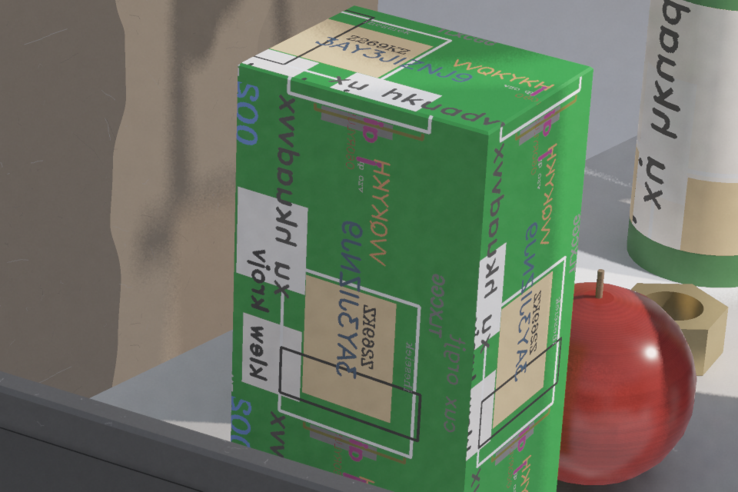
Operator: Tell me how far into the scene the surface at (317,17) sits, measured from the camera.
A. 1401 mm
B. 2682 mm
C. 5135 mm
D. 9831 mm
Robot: A.
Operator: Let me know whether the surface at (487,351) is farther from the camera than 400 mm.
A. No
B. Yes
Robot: B.
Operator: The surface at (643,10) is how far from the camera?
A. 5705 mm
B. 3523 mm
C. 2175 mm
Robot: B.
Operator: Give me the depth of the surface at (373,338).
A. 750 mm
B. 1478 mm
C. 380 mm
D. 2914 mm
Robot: A.
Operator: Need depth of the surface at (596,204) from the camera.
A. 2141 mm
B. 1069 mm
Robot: B.
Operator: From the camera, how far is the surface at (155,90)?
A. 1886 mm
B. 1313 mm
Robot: B.
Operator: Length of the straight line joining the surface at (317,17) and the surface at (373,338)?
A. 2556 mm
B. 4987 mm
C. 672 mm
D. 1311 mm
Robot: C.
